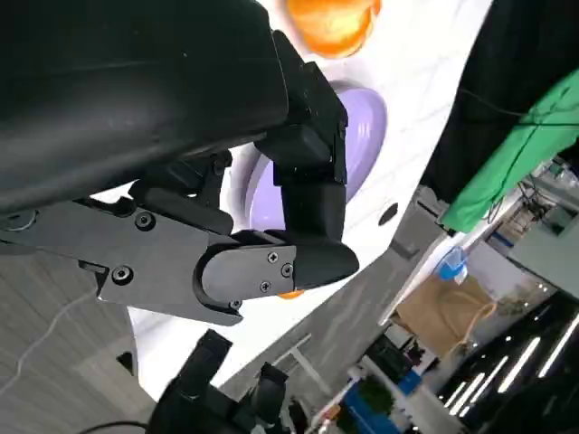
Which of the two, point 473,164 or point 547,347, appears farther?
point 547,347

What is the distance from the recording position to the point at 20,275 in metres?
1.011

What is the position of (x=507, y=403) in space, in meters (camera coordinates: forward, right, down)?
(4.517, 2.740, 2.390)

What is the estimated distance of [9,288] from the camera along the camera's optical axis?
3.321 ft

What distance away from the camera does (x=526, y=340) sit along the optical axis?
16.738ft

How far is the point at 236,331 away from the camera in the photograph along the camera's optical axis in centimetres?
55.9

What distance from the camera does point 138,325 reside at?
0.362 m

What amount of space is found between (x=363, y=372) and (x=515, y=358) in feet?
7.167

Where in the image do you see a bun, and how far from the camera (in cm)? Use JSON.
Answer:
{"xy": [330, 23], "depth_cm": 23.4}

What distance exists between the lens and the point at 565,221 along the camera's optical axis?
1257 millimetres

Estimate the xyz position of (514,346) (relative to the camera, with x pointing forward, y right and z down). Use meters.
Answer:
(5.186, 3.236, 1.898)

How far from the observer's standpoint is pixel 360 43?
0.879 ft

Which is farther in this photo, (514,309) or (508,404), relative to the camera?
(514,309)

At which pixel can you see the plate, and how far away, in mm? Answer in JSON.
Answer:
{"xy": [365, 136], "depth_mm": 408}

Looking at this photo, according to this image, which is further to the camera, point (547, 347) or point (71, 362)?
point (547, 347)

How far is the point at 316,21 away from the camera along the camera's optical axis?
9.17 inches

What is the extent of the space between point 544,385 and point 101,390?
4.957 meters

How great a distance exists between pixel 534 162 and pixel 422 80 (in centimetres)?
67.7

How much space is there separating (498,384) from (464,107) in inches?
220.61
